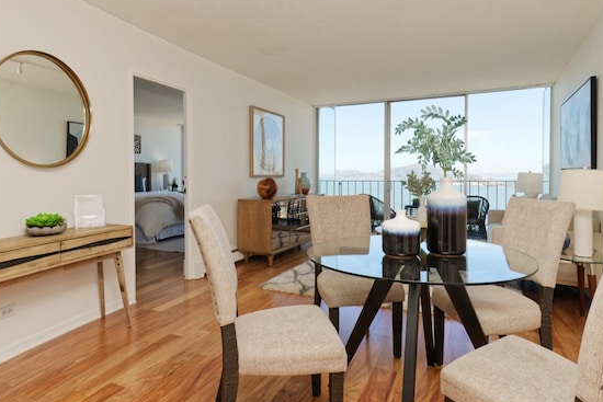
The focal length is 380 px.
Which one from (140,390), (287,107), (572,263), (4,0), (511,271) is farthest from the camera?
(287,107)

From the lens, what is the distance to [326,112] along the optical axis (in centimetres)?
682

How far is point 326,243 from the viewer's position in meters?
2.26

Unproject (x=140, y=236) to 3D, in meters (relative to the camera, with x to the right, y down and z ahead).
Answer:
(-2.33, 0.51, 5.54)

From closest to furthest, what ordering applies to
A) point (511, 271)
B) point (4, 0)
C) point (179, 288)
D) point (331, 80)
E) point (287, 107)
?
1. point (511, 271)
2. point (4, 0)
3. point (179, 288)
4. point (331, 80)
5. point (287, 107)

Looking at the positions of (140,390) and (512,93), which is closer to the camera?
(140,390)

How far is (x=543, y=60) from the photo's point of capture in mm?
4226

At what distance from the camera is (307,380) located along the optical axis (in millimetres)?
2022

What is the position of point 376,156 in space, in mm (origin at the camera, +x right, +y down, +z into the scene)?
(1264, -755, 6473)

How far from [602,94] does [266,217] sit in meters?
3.30

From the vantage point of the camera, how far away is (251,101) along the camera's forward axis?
16.2 ft

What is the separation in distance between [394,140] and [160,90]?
3.64m

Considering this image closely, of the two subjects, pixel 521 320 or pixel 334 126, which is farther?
pixel 334 126

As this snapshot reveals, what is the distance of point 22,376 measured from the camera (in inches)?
81.6

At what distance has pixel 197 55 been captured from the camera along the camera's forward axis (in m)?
3.93

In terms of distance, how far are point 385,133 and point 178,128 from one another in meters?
4.86

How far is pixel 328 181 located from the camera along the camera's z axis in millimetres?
7008

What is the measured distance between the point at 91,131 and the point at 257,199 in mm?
2123

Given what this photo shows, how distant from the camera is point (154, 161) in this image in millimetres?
8275

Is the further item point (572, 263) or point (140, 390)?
point (572, 263)

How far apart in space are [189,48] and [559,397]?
3807mm

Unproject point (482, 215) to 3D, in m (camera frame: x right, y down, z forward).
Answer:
(2.47, 0.20, 5.23)

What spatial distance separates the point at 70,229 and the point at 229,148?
2.20 m
